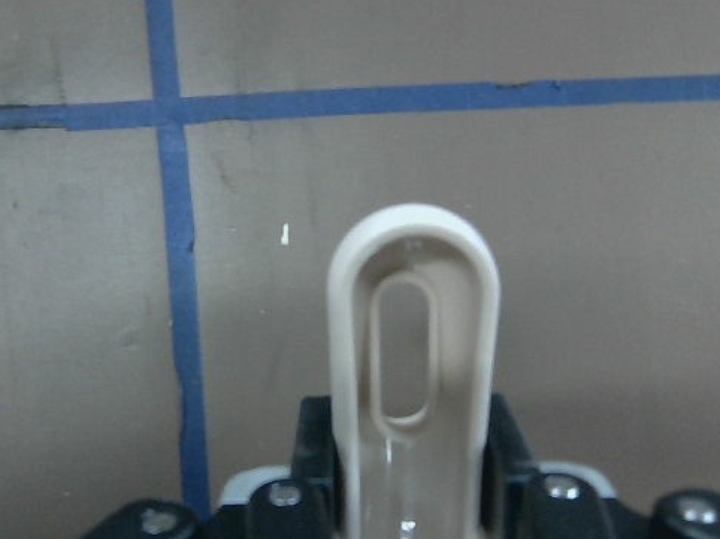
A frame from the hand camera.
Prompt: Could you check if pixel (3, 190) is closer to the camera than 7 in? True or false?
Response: false

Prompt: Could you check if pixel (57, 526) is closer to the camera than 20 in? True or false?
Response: true

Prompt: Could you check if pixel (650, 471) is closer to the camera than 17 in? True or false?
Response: true

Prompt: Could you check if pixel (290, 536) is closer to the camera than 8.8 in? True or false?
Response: true

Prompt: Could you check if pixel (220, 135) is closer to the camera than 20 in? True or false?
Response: true

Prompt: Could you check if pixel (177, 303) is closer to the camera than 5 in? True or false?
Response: false

